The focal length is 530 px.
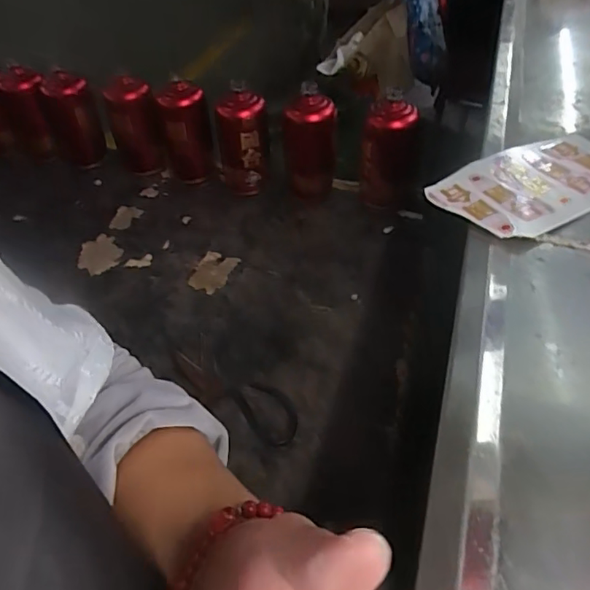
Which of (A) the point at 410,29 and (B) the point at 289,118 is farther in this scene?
(A) the point at 410,29

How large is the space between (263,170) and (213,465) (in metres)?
0.66

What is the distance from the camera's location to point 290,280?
0.76m

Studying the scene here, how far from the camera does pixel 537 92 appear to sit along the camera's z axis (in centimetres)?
77.4

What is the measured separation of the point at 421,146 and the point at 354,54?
0.35 m

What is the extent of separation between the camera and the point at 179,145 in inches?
36.06

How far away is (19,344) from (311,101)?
642 mm

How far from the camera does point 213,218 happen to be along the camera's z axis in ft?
2.79

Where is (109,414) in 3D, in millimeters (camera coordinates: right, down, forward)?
(-110, 71, 312)

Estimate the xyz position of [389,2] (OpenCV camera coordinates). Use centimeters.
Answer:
(22.2, -69.1, 123.8)

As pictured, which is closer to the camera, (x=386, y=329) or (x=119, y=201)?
(x=386, y=329)

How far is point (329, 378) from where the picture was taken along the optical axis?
0.63 metres

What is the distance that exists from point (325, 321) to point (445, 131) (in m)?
1.04

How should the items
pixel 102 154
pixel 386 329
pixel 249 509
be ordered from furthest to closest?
pixel 102 154 > pixel 386 329 > pixel 249 509

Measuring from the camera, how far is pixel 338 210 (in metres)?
0.86

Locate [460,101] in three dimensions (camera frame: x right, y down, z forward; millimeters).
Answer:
(436, -511, 1400)

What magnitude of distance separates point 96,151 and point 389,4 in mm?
771

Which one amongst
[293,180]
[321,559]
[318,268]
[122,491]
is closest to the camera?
[321,559]

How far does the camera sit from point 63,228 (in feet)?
2.86

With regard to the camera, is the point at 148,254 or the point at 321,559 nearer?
the point at 321,559

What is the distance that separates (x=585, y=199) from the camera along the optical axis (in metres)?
0.59

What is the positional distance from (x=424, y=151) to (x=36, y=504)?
1.49 metres

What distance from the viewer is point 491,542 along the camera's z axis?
342 millimetres
